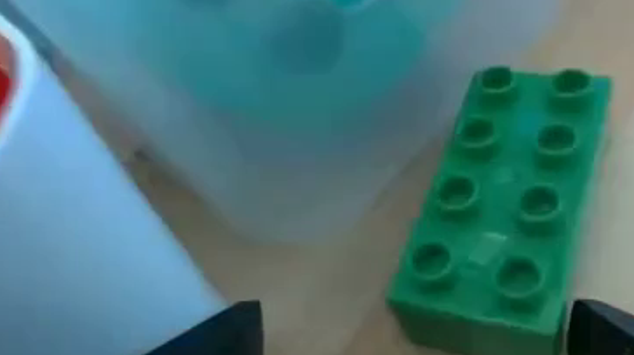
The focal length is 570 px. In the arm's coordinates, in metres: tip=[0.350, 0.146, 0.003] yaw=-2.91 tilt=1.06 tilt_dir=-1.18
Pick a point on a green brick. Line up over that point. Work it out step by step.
Green brick: at (500, 216)
Going straight down, the gripper lands at: (427, 327)
Offset right in the picture: about 0.017 m
Offset up in the picture: about 0.017 m
Picture right, in the arm's axes = (cos(yaw), sin(yaw)) = (cos(-2.91), sin(-2.91)) = (-0.973, -0.230)
Picture up, in the arm's axes = (-sin(yaw), cos(yaw)) = (0.230, -0.973)
Move = offset right * picture right + offset up * picture up = 0.017 * (-0.973, -0.230) + 0.017 * (0.230, -0.973) = (-0.013, -0.020) m
Target = tip + move = (0.350, 0.146) + (-0.013, -0.020) = (0.337, 0.126) m
Length of the move = sqrt((-0.013)^2 + (-0.020)^2) = 0.024 m
Lined up already (within 0.02 m)? 0.024 >= 0.02, so no
